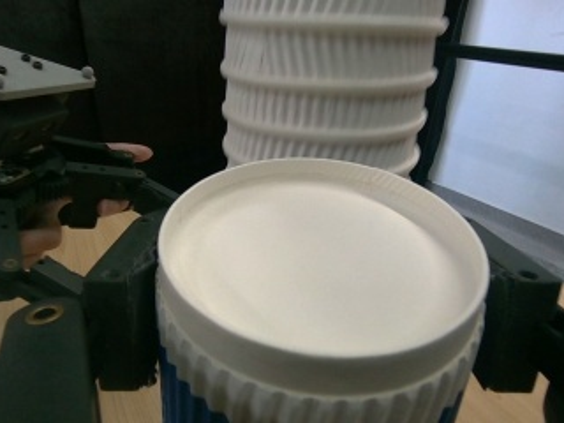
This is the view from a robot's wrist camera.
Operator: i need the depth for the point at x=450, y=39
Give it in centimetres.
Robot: 130.3 centimetres.
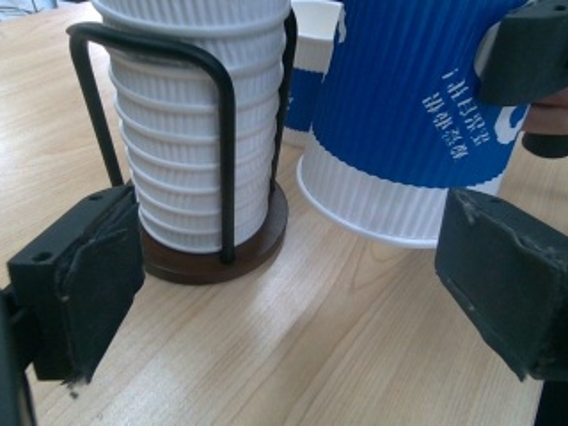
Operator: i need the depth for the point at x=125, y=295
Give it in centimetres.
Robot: 9.1 centimetres.
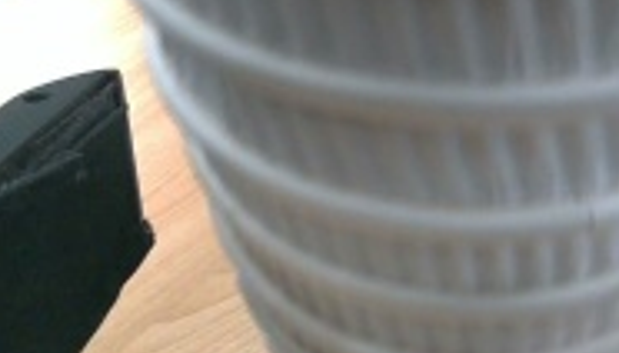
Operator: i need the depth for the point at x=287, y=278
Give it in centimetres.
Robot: 7.4 centimetres.
